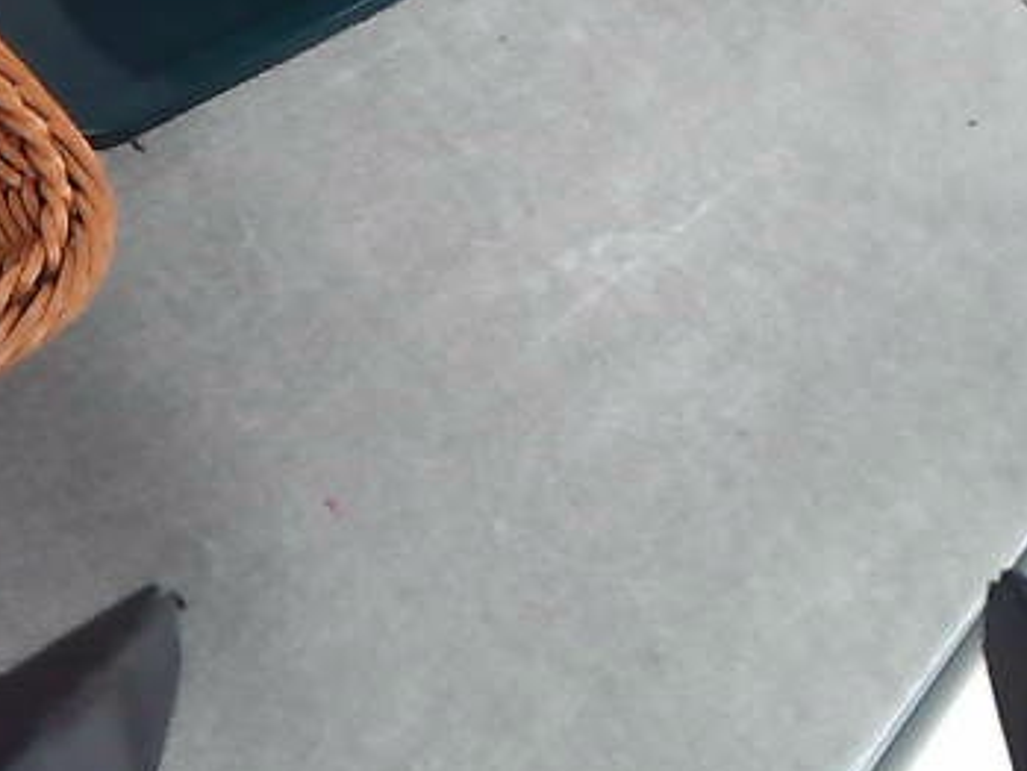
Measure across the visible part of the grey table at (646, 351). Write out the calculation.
Actual size ≈ 25.5 cm
Opposite edges: (307, 57), (958, 622)
Size in pixels = √((958 - 307)² + (622 - 57)²) = 862 px
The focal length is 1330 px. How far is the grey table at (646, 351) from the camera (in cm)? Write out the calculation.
Depth = focal length · actual size / size in pixels = 1330 · 25.5 / 862 = 39.3 cm
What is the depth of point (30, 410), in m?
0.32
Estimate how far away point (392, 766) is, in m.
0.32
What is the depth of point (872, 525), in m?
0.40
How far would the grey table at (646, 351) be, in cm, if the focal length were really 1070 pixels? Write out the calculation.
Depth = focal length · actual size / size in pixels = 1070 · 25.5 / 862 = 31.7 cm
